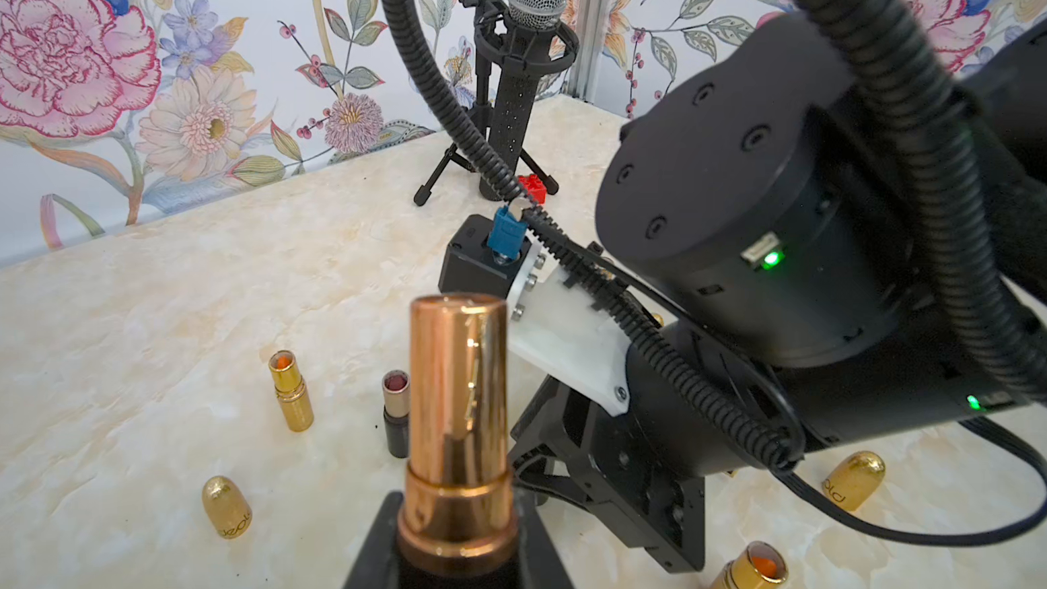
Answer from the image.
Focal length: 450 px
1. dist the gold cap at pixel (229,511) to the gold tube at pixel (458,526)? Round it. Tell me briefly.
~24 cm
